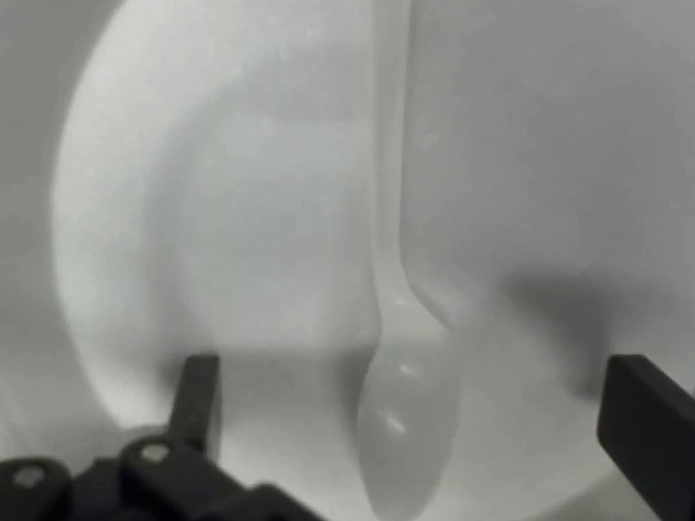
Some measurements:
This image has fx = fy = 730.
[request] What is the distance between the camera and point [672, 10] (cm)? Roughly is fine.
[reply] 15
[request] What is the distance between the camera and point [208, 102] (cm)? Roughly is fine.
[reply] 14
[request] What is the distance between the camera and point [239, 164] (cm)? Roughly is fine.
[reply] 15
